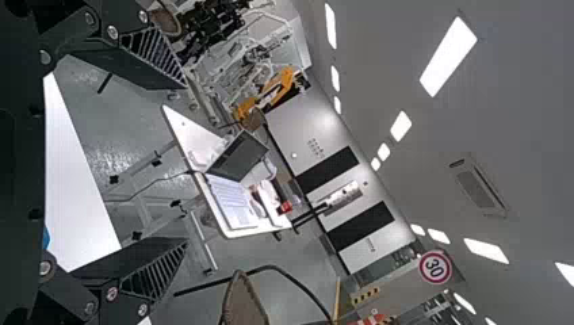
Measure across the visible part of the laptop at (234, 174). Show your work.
Real span ≈ 35.1 cm
Edges: (228, 223), (240, 133)
Apparent span = sqrt((240 - 228)^2 + (223 - 133)^2) = 91 px
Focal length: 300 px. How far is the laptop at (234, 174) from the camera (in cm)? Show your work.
Distance from the camera = focal length * real span / apparent span = 300 * 35.1 / 91 = 115.7 cm
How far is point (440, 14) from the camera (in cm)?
270.2
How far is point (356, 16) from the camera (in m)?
4.405
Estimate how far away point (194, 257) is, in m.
2.103
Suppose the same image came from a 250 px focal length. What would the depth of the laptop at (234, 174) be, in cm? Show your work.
Distance from the camera = focal length * real span / apparent span = 250 * 35.1 / 91 = 96.4 cm
